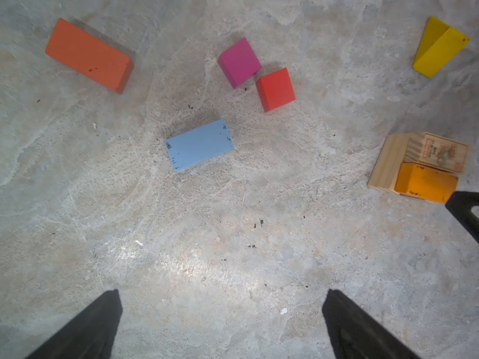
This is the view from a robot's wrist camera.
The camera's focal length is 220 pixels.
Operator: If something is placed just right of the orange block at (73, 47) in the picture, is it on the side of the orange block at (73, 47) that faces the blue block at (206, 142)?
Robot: yes
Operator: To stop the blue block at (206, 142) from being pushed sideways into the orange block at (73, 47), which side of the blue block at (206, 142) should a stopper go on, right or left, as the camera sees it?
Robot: left
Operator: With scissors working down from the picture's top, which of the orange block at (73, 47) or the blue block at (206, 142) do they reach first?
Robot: the orange block
